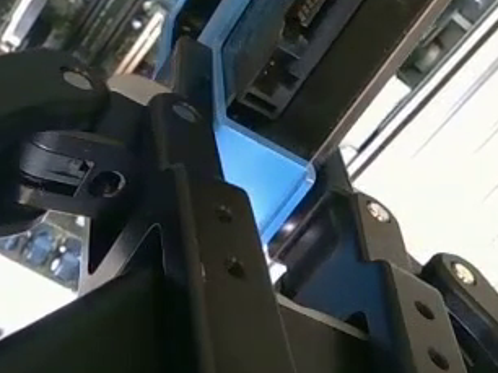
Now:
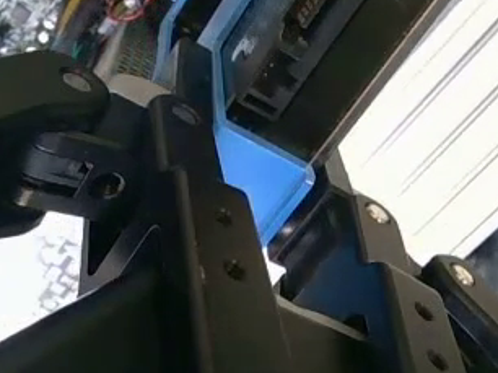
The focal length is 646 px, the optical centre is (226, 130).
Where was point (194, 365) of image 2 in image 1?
on the gripper
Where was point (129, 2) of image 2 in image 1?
out of view
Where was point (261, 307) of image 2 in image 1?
on the gripper
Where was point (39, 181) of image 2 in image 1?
on the gripper
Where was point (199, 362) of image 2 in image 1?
on the gripper
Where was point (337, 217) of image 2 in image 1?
on the gripper
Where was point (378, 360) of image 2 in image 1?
on the gripper
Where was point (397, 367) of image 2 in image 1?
on the gripper
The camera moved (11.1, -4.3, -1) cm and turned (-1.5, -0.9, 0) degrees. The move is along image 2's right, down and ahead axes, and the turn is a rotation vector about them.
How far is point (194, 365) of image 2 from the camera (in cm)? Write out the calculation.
In image 1: it moves with the camera, so can't triangulate
Depth ~ 6.7 cm
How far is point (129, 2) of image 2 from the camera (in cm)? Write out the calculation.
In image 1: out of view, so can't triangulate
Depth ~ 36.1 cm
